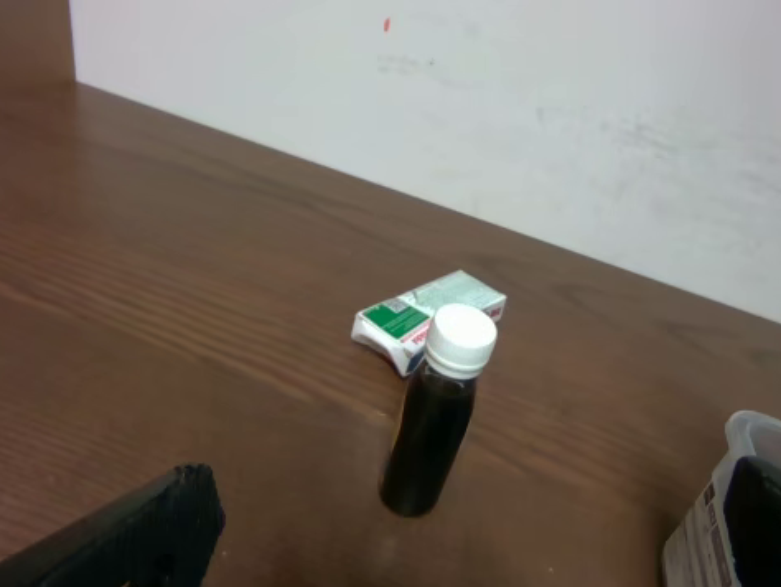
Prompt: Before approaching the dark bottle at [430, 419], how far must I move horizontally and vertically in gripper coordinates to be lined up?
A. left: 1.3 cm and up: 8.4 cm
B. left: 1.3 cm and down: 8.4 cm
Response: B

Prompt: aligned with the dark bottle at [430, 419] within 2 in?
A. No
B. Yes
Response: A

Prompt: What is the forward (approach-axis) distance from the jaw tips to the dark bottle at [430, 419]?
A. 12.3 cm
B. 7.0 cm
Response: A

